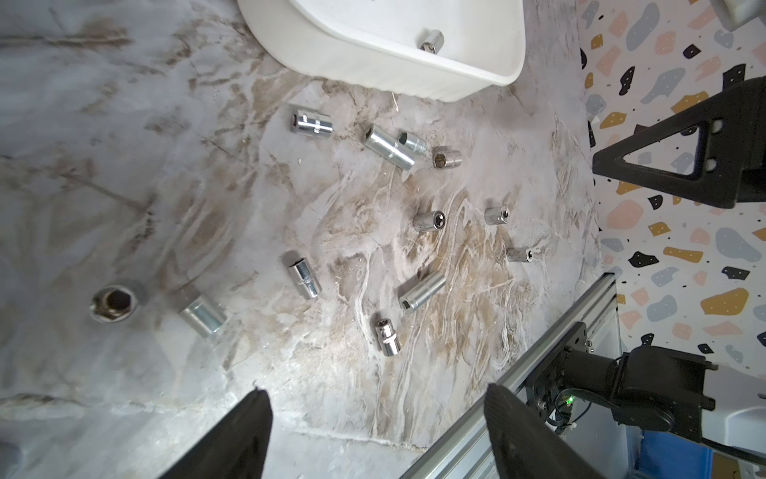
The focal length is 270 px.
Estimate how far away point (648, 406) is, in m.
0.31
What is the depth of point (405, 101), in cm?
25.0
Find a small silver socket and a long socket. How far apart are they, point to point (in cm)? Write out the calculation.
Small silver socket: at (312, 123), depth ≈ 18.2 cm
Long socket: at (419, 295), depth ≈ 23.6 cm
Offset in the image plane ≈ 14.2 cm
Depth offset = 23.6 - 18.2 = 5.4 cm
Total distance = sqrt(offset in the image plane^2 + depth offset^2) = sqrt(14.2^2 + 5.4^2) = 15.2 cm
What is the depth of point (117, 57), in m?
0.14
